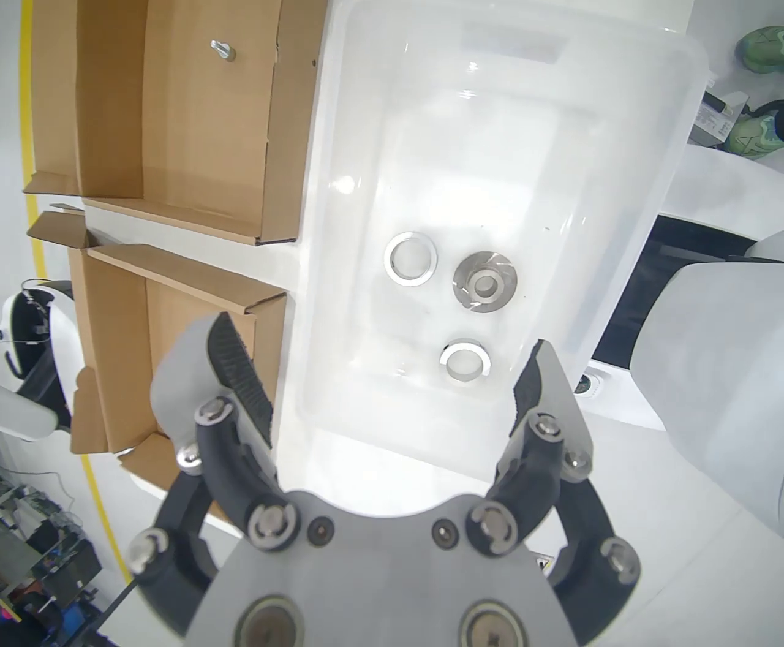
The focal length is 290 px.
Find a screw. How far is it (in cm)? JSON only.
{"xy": [621, 558], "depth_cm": 5.8}
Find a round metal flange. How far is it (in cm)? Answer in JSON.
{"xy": [395, 272], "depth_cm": 27.9}
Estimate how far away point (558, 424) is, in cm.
8.0
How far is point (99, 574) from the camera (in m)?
2.714
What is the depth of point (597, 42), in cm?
19.5
